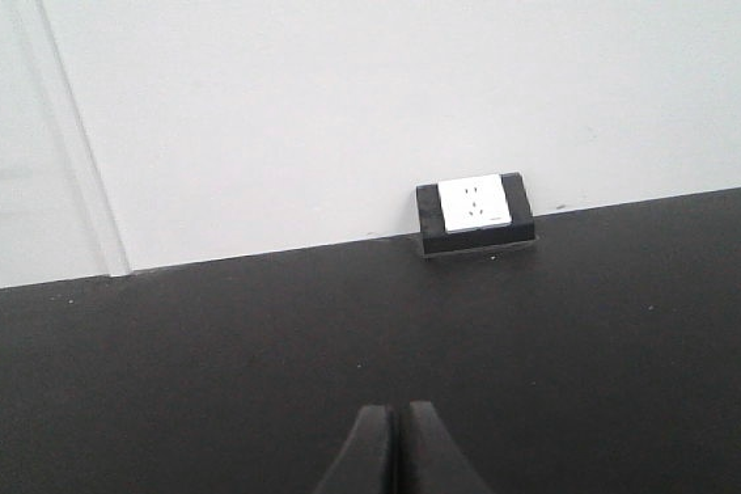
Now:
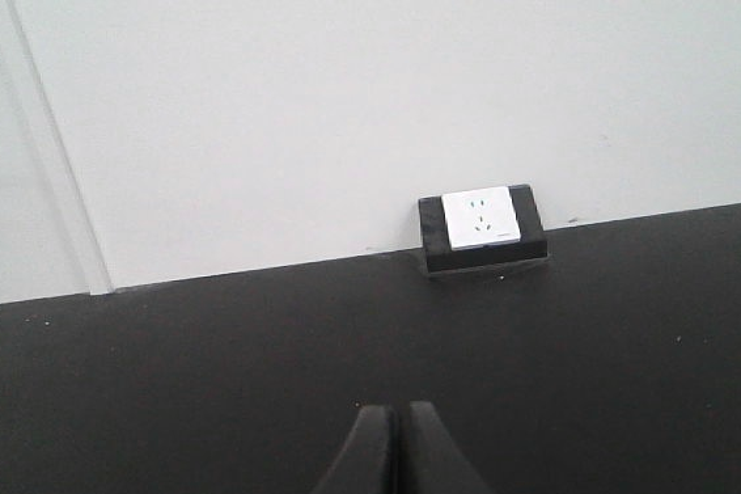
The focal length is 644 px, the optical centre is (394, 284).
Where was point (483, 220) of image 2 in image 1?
[476, 206]
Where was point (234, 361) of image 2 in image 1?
[247, 333]
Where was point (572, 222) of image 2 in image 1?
[560, 208]
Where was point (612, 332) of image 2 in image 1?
[591, 305]
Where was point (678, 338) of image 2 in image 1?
[651, 309]
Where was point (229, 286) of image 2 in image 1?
[240, 268]
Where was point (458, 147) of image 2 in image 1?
[454, 138]
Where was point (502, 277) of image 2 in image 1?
[493, 257]
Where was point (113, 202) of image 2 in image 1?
[131, 189]
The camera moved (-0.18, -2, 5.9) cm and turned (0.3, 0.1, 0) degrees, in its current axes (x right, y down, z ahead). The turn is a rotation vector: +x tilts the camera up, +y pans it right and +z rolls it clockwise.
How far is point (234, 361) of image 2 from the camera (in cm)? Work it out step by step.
In image 1: (247, 333)
Lens distortion: small
With the camera's turn undone = (247, 333) rotated by (-0.3, -0.1, 0) degrees = (246, 336)
Parallax in y = 336 - 361 = -25 px
Pixels from centre = 336 - 284 = 52 px
Depth = (focal length · move down - pixels from centre · move ahead) / parallax = (644 · (-2) - 52 · 5.9) / (-25) = (-1288 - 306.8) / (-25) = -1594.8 / (-25) = 63.8 cm
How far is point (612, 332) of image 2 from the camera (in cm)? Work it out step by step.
In image 1: (591, 305)
Lens distortion: small
With the camera's turn undone = (591, 305) rotated by (-0.3, -0.1, 0) degrees = (590, 308)
Parallax in y = 308 - 332 = -24 px
Pixels from centre = 308 - 284 = 24 px
Depth = (focal length · move down - pixels from centre · move ahead) / parallax = (644 · (-2) - 24 · 5.9) / (-24) = (-1288 - 141.6) / (-24) = -1429.6 / (-24) = 59.6 cm
